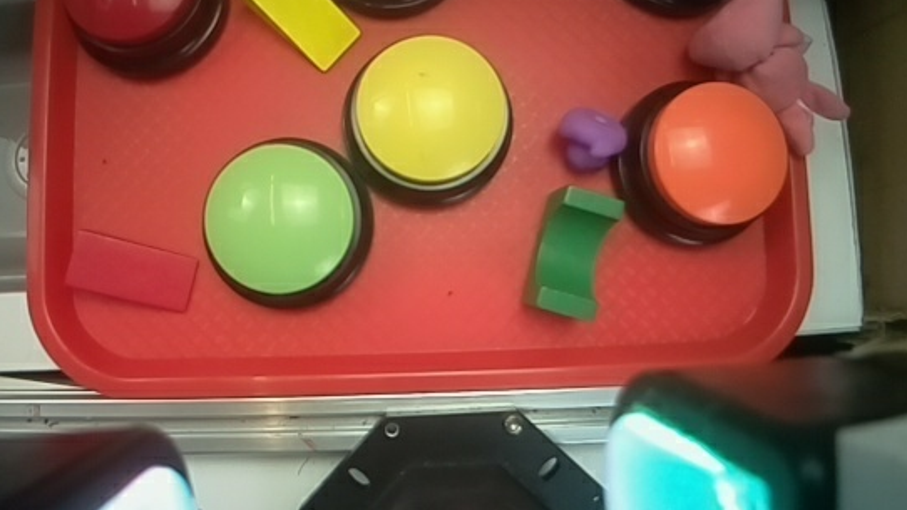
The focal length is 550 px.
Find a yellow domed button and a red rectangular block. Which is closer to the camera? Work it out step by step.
Yellow domed button: pixel (429, 112), depth ≈ 25.9 cm
Red rectangular block: pixel (133, 270), depth ≈ 28.6 cm
Depths: 25.9 < 28.6
Answer: yellow domed button
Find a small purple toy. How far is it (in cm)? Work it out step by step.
Pixel: (586, 137)
Edge pixels: (561, 140), (626, 140)
Span in the image = 626 - 561 = 65 px
True span ≈ 3.1 cm
Distance from the camera = focal length * true span / span in the image = 550 * 3.1 / 65 = 26.2 cm
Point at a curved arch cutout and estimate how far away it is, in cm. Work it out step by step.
Pixel: (569, 251)
Edge pixels: (556, 315), (590, 191)
Span in the image = sqrt((590 - 556)^2 + (315 - 191)^2) = 129 px
True span ≈ 6.2 cm
Distance from the camera = focal length * true span / span in the image = 550 * 6.2 / 129 = 26.4 cm
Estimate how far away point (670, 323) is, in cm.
29.2
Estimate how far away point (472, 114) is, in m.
0.259
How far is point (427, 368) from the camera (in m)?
0.282
